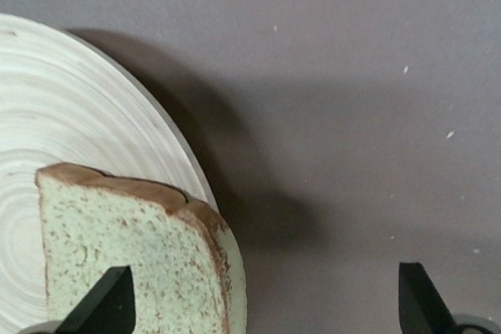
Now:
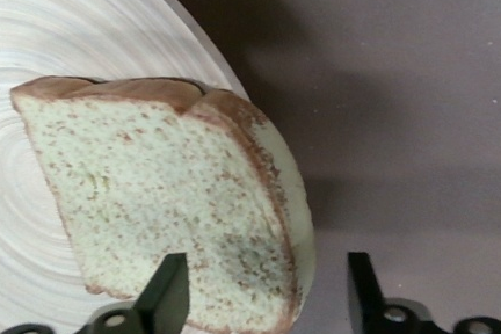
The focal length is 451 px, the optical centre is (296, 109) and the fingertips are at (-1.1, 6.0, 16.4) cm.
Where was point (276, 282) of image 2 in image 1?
out of view
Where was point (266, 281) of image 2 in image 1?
out of view
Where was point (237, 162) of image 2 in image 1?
[202, 255]
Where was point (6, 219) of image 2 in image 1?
out of view
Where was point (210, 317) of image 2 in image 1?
out of view
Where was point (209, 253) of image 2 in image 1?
[166, 321]
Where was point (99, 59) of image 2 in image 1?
[111, 159]
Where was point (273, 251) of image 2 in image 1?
[215, 324]
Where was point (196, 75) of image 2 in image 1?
[183, 186]
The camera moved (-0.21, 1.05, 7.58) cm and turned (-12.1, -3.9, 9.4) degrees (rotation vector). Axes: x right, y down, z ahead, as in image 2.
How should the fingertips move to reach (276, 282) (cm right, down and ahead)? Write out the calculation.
Match in image 1: out of view, so can't triangulate
Estimated depth ≈ 16.6 cm
Right of the camera = (x - centre x) · depth / focal length = (276 - 296) · 16.6 / 451 = -0.7 cm
Down from the camera = (y - centre y) · depth / focal length = (282 - 109) · 16.6 / 451 = 6.4 cm
Offset = (right, down, depth) - fingertips = (-0.7, 6.4, 16.6) - (-1.1, 6.0, 16.4) = (0.4, 0.4, 0.2) cm
Would closing now pinch that exact spot? yes
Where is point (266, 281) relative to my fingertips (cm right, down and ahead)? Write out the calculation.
Match in image 1: out of view, so can't triangulate
Estimated depth ≈ 16.8 cm
Right of the camera = (x - centre x) · depth / focal length = (266 - 296) · 16.8 / 451 = -1.1 cm
Down from the camera = (y - centre y) · depth / focal length = (281 - 109) · 16.8 / 451 = 6.4 cm
Offset = (right, down, depth) - fingertips = (-1.1, 6.4, 16.8) - (-1.1, 6.0, 16.4) = (0.0, 0.4, 0.4) cm
Would closing now pinch that exact spot? yes
